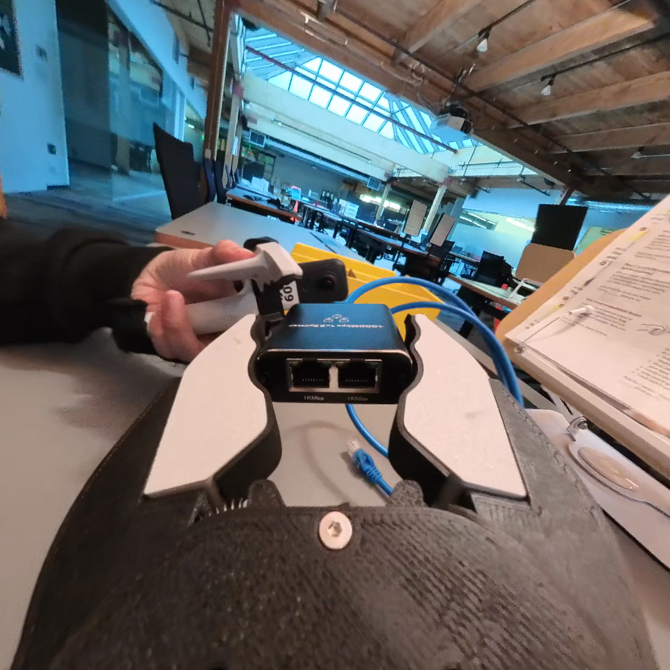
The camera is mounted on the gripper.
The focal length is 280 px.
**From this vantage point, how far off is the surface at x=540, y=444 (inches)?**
approx. 2.7in

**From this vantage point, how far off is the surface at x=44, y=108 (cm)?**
approx. 352.3cm

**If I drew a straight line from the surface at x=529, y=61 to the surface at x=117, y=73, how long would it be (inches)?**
approx. 221.1in

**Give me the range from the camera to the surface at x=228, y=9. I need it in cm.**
approx. 372.6cm

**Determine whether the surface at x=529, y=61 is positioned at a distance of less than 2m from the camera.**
no

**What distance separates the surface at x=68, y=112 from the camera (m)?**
approx. 3.957m

